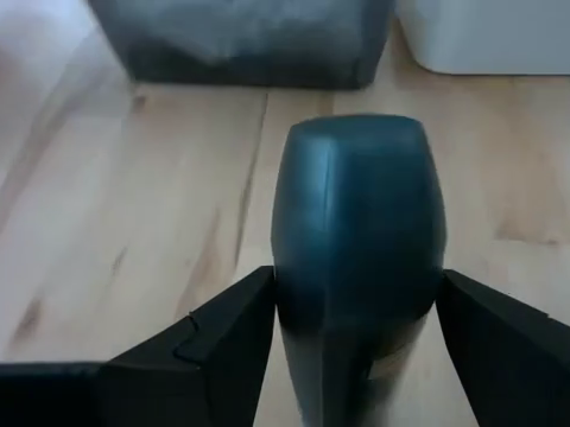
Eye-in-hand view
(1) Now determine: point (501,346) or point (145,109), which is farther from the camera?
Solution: point (145,109)
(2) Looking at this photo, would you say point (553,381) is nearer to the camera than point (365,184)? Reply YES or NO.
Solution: YES
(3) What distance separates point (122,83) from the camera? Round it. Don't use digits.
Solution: twenty-nine centimetres
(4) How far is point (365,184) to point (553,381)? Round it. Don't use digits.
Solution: five centimetres
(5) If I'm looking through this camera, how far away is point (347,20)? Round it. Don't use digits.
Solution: twenty-four centimetres
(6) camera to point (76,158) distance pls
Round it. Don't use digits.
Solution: twenty-five centimetres
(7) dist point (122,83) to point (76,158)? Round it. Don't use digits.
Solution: seven centimetres
